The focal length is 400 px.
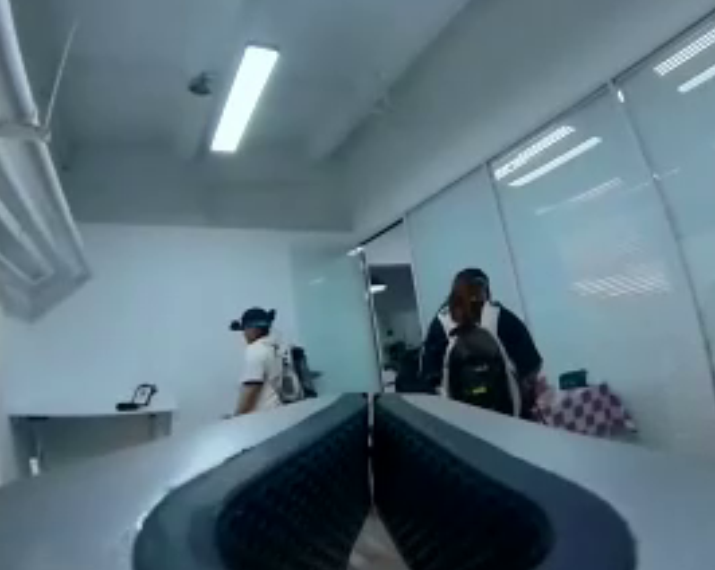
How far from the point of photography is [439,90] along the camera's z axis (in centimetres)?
305.6

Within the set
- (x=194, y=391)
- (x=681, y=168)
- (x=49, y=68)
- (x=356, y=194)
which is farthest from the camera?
(x=356, y=194)

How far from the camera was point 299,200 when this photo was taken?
14.191ft

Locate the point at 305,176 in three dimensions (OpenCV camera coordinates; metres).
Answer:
(-0.597, -1.215, 4.424)

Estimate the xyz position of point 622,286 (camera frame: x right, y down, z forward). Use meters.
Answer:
(1.462, 0.056, 2.040)

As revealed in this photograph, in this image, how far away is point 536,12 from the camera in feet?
7.00

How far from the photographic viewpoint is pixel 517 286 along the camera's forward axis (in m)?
2.69

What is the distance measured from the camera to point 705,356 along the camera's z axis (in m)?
1.68

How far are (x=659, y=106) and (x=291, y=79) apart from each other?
8.601ft

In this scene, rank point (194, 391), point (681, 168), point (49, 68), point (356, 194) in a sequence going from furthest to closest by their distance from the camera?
point (356, 194) > point (194, 391) > point (49, 68) > point (681, 168)

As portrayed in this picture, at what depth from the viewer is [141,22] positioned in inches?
82.00

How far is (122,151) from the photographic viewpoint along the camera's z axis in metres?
3.48

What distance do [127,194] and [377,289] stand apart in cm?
264.7

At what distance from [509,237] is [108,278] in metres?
3.27

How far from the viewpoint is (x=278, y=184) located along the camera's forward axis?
4241mm

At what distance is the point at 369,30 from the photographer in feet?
8.40

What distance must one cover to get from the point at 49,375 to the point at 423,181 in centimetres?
349.8

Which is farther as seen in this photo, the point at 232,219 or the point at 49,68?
the point at 232,219

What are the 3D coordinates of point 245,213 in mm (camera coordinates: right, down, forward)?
(-1136, -701, 3991)

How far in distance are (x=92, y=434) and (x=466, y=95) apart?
12.759 feet

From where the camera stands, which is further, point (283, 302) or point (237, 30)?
point (283, 302)

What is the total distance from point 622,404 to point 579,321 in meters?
0.54

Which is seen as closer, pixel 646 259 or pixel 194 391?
pixel 646 259
